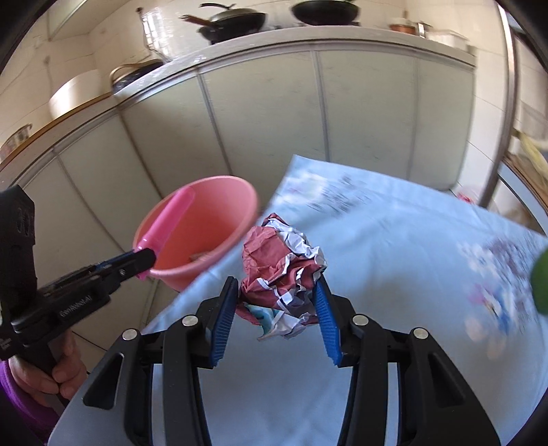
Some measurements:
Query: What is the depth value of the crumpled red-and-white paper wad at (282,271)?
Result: 11.1 cm.
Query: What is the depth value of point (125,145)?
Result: 64.8 cm.
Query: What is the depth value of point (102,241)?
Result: 52.3 cm.
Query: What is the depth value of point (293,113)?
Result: 66.7 cm.
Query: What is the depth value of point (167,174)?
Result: 82.4 cm.
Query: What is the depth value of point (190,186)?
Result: 39.4 cm.
